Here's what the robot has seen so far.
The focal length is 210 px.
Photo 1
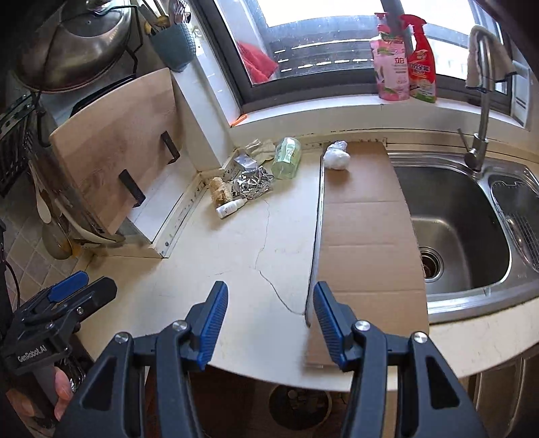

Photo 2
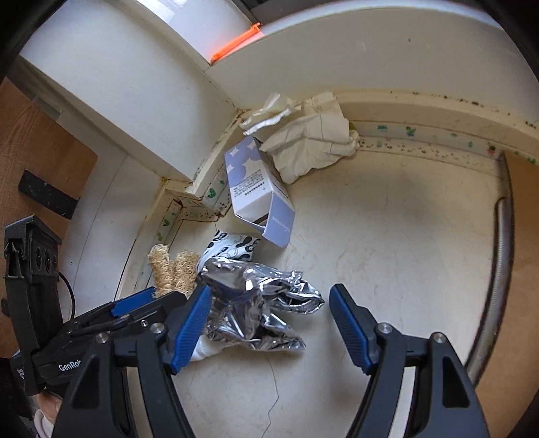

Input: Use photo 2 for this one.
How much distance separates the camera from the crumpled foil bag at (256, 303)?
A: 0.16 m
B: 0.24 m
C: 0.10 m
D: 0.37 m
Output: C
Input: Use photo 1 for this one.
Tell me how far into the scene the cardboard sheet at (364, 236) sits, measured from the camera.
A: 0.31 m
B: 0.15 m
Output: A
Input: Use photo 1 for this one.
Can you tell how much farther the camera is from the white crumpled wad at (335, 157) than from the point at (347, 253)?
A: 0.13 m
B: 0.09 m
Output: B
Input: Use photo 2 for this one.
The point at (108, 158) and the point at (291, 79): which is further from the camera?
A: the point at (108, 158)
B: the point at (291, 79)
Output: A
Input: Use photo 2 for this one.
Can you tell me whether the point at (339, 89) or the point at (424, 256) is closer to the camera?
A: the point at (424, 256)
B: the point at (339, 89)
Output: A
